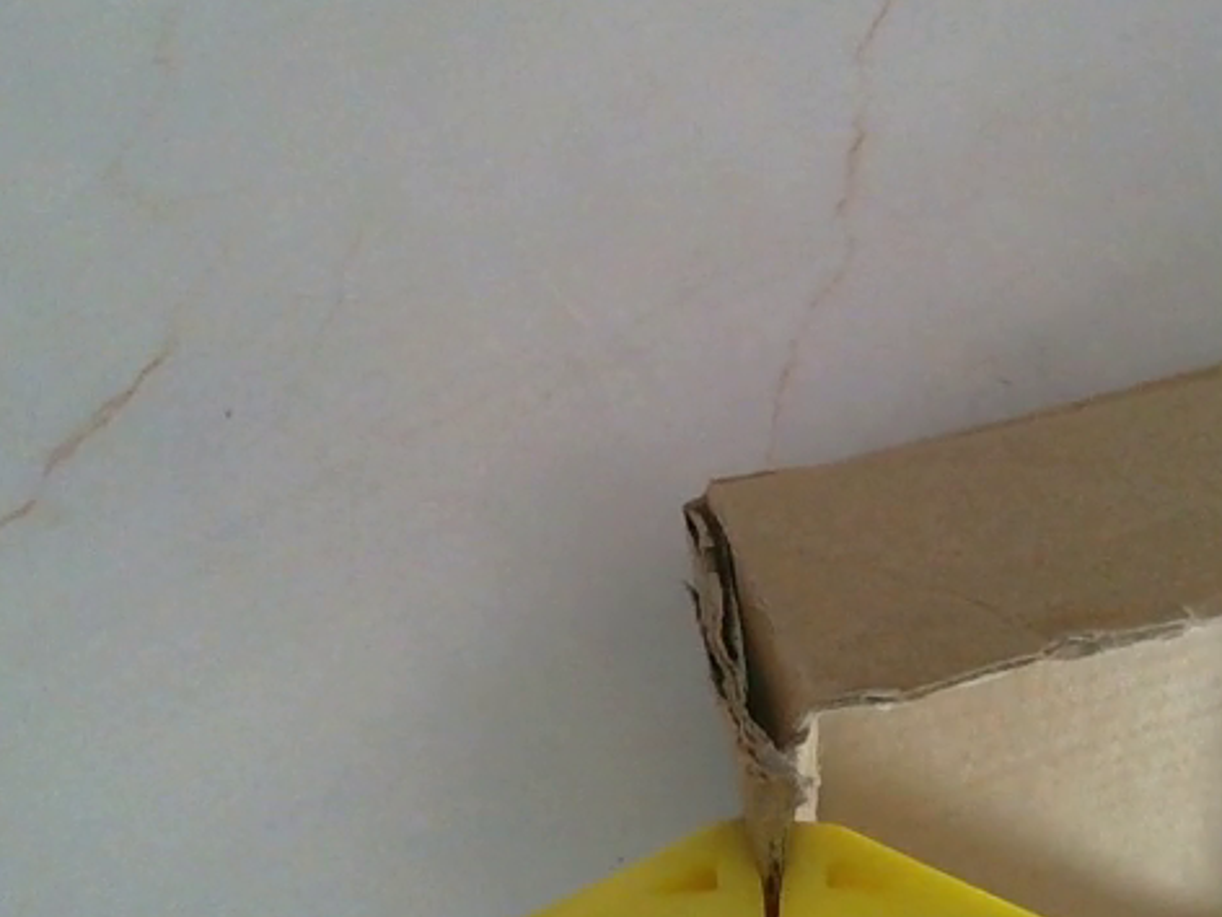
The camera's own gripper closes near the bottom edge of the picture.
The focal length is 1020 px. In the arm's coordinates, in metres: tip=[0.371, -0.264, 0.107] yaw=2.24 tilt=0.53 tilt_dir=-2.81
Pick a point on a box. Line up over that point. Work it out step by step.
Box: at (1174, 506)
Spot straight below the gripper: (683, 728)
Offset right in the image ≈ 0.045 m
Offset up in the image ≈ 0.034 m
Image right, in the arm's axes = (cos(yaw), sin(yaw)) = (cos(2.24), sin(2.24)) = (-0.620, 0.784)
Image up, in the arm's axes = (-sin(yaw), cos(yaw)) = (-0.784, -0.620)
Move = offset right * image right + offset up * image up = 0.045 * (-0.620, 0.784) + 0.034 * (-0.784, -0.620) = (-0.055, 0.014) m
New position = tip + move = (0.371, -0.264) + (-0.055, 0.014) = (0.316, -0.250) m
Length of the move = sqrt((-0.055)^2 + 0.014^2) = 0.057 m
Lined up before moving (within 0.02 m)? 0.057 >= 0.02, so no
